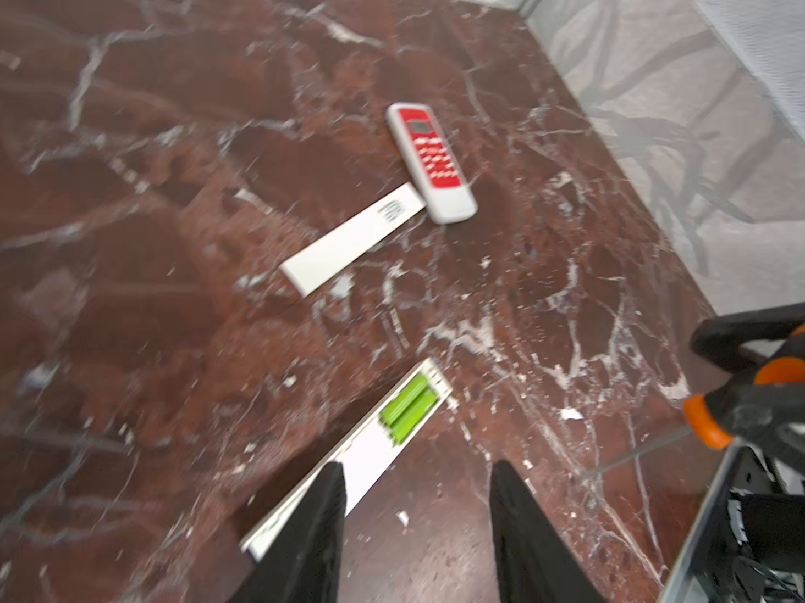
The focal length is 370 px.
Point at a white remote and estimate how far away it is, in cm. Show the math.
Pixel: (412, 121)
Edge pixels: (403, 102), (458, 220)
Size in pixels = sqrt((458 - 403)^2 + (220 - 102)^2) = 130 px
Real size: about 13.5 cm
Distance = focal length * real size / size in pixels = 370 * 13.5 / 130 = 38.4 cm
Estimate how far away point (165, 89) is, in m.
0.29
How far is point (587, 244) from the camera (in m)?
0.49
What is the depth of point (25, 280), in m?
0.20
